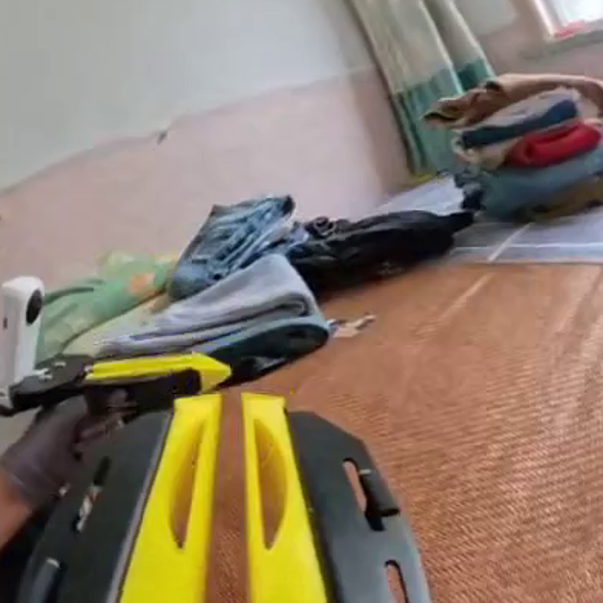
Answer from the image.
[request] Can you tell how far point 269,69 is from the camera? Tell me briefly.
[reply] The scene depth at point 269,69 is 250.1 centimetres.
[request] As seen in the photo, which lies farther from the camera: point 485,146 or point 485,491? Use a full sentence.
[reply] Checking point 485,146 against point 485,491, the farther from the camera turns out to be point 485,146.
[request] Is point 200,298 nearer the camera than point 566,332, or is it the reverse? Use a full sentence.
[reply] In the comparison between point 200,298 and point 566,332, the closer to the camera is point 566,332.
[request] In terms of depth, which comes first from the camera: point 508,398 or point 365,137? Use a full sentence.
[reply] From the camera's viewpoint, the closer of point 508,398 and point 365,137 is point 508,398.
